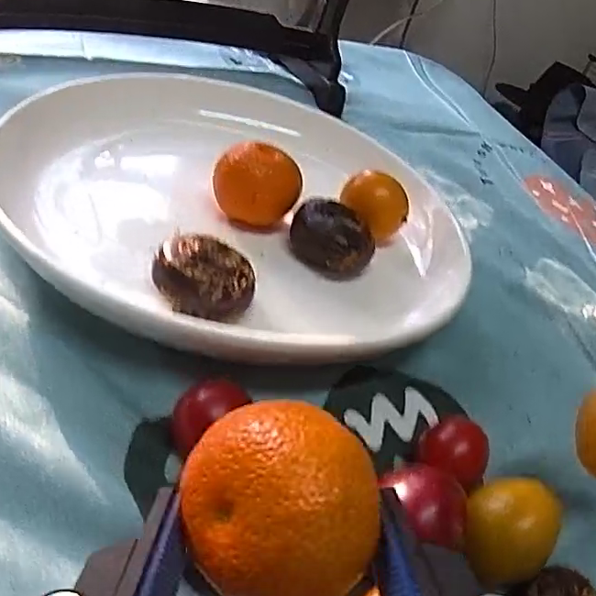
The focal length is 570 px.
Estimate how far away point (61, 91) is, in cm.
28.9
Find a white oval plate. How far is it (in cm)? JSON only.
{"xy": [93, 171], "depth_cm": 28.4}
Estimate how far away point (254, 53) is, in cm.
55.2
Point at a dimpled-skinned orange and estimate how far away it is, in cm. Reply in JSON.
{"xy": [277, 485], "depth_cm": 9.8}
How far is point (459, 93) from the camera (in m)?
0.628
